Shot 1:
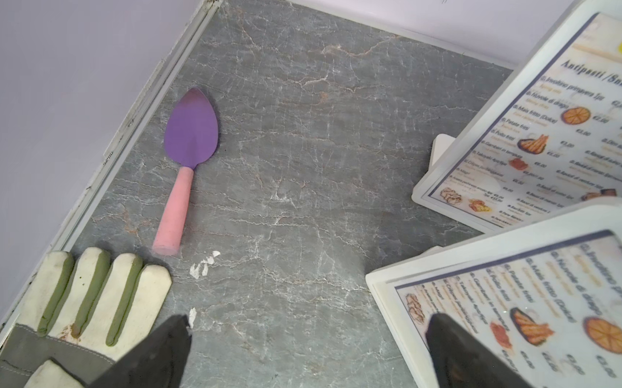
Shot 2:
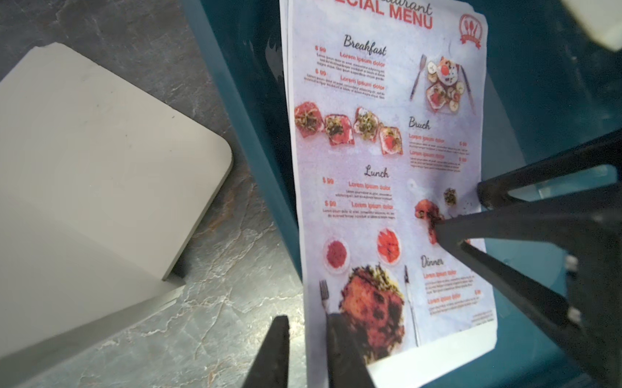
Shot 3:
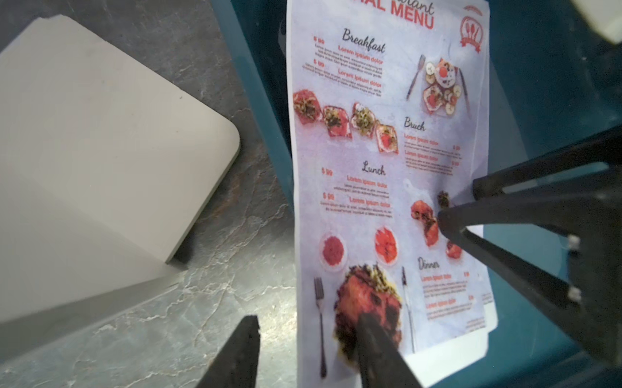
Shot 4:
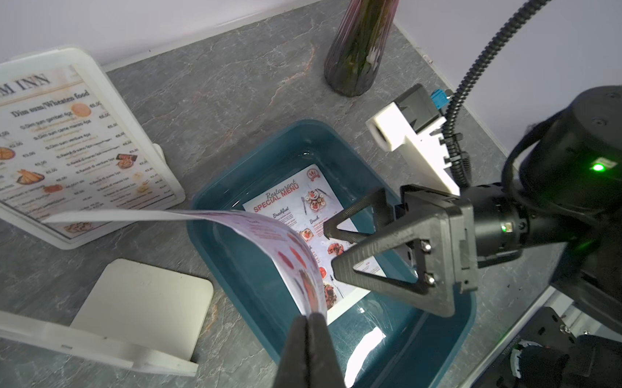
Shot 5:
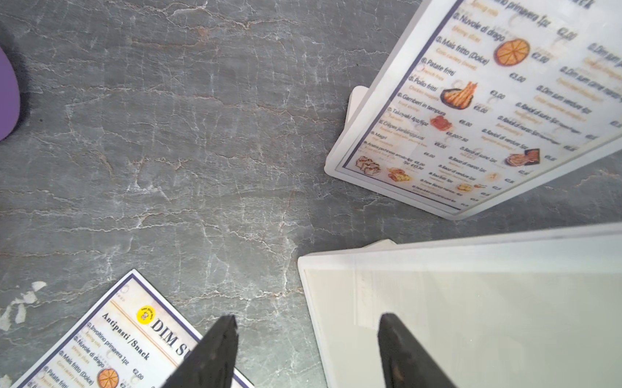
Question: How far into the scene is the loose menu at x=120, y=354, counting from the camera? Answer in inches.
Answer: 7.5 inches

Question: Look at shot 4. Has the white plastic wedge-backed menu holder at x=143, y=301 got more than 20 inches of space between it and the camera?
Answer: no

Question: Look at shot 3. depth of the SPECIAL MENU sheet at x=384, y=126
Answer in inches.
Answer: 5.9 inches

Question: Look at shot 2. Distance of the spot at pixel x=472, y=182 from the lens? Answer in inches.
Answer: 6.8 inches

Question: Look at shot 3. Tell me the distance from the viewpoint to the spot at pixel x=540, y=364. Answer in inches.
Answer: 7.5 inches

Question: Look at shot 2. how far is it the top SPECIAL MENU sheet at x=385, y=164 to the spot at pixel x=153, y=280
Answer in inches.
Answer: 5.9 inches

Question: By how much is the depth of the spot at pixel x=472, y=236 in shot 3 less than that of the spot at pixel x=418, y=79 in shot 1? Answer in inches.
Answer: 10.2 inches

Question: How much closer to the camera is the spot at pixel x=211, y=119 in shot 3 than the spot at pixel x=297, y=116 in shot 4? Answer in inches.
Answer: 12.0 inches

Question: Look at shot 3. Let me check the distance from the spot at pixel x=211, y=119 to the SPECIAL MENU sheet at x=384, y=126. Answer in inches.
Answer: 4.4 inches

